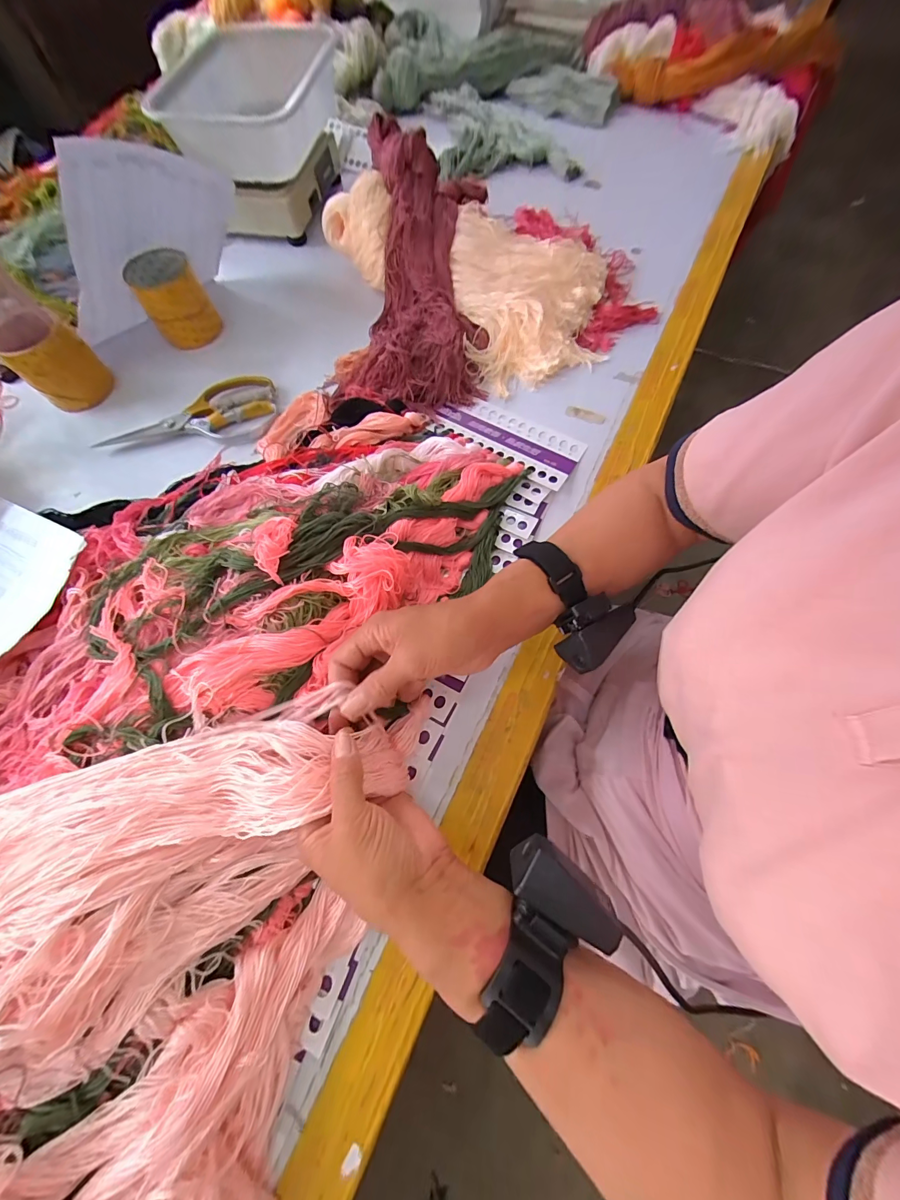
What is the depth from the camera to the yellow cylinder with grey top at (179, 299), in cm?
53.7
